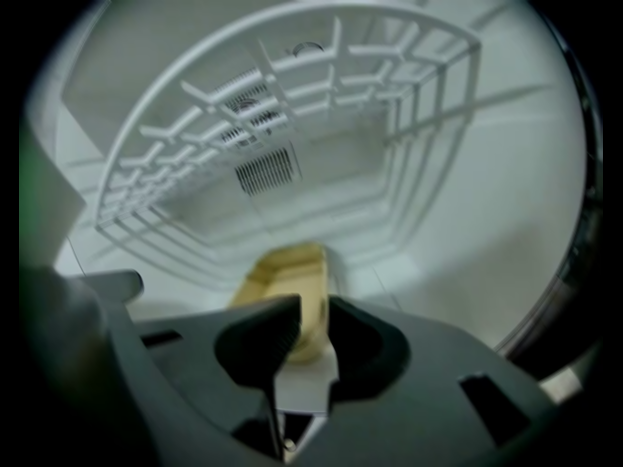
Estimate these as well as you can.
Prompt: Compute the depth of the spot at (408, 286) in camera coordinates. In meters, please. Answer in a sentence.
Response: The spot at (408, 286) has a depth from the camera of 0.150 meters.

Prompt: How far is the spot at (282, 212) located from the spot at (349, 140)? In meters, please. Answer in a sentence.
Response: Taking depth into account, the spot at (282, 212) and the spot at (349, 140) are 0.150 meters apart.

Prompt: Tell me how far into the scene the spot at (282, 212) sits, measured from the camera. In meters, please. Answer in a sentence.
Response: The picture puts the spot at (282, 212) at a depth of 0.222 meters.

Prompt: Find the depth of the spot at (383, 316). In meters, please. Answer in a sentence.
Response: The spot at (383, 316) sits 0.067 meters from the camera.

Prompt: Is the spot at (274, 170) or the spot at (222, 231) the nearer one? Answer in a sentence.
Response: Between the spot at (274, 170) and the spot at (222, 231), the one closer to the camera is the spot at (274, 170).

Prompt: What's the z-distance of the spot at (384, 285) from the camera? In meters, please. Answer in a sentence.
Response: The estimated depth of the spot at (384, 285) from the camera is 0.169 meters.

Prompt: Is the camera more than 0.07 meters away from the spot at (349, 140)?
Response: yes

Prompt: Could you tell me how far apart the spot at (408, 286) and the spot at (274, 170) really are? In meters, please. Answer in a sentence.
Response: The segment joining the spot at (408, 286) and the spot at (274, 170) has a length of 0.250 meters.

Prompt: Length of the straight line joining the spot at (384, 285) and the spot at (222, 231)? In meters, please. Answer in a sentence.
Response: The distance from the spot at (384, 285) to the spot at (222, 231) is 0.288 meters.

